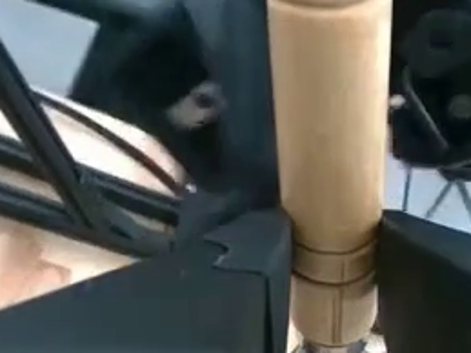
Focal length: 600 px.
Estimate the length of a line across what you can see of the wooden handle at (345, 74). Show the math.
Actual size ≈ 1.6 cm
Endpoints: (273, 74), (388, 74)
Apparent size = 388 - 273 = 115 px
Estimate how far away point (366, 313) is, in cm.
10.2
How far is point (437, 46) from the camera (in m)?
0.185
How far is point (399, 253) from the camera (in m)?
0.086
